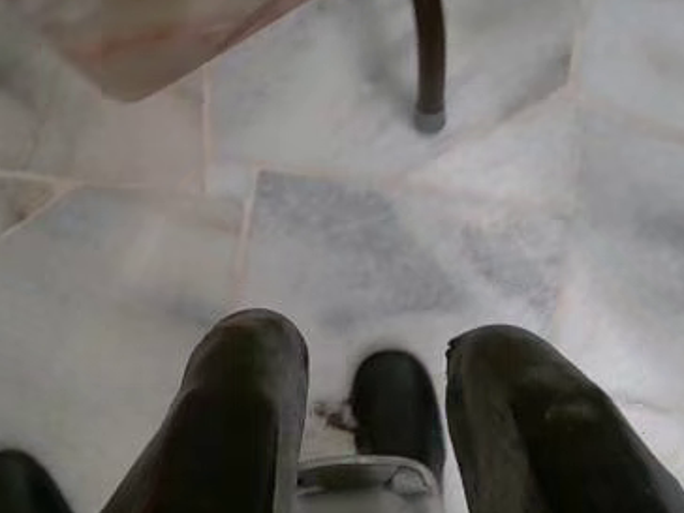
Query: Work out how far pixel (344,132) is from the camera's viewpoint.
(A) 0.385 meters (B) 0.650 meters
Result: (B)
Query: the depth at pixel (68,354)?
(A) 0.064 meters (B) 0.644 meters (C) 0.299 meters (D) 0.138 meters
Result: (B)
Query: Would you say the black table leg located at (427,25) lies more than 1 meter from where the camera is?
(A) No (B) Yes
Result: (A)
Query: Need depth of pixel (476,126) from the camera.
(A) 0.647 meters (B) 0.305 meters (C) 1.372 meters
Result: (A)
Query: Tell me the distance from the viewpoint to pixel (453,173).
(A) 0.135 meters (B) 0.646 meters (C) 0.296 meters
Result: (B)
